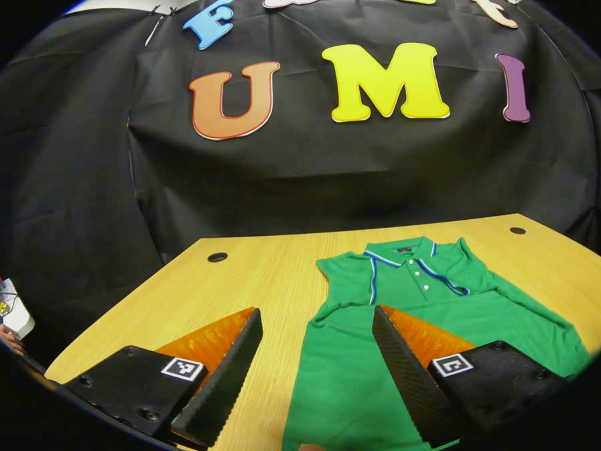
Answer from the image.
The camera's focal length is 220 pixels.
sensor-to-point (x=197, y=196) distance (cm) ... 59.4
which farther point (x=340, y=114) or point (x=247, y=332) ... point (x=340, y=114)
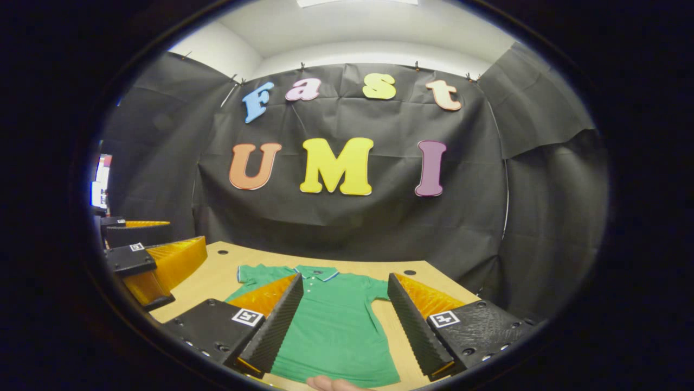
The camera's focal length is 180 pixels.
sensor-to-point (x=230, y=165) distance (cm) ... 80.4
which farther point (x=303, y=79) or the shirt located at (x=336, y=326) ... point (x=303, y=79)
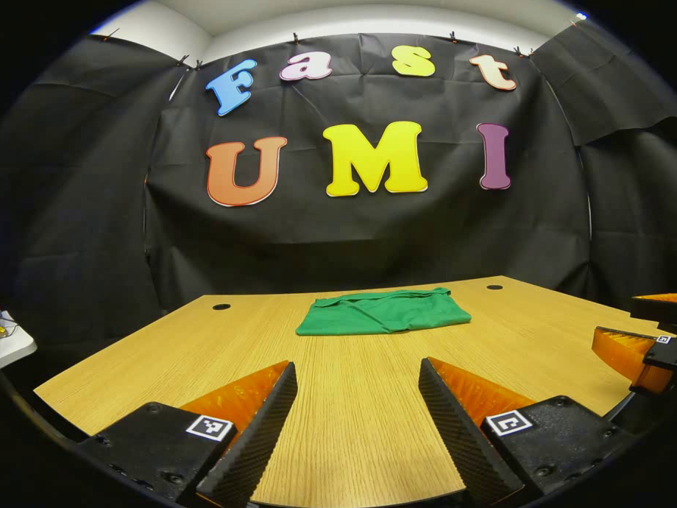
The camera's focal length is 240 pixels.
sensor-to-point (x=488, y=272) distance (cm) ... 68.2
which farther the wooden table located at (x=349, y=427) or point (x=262, y=94) ... point (x=262, y=94)
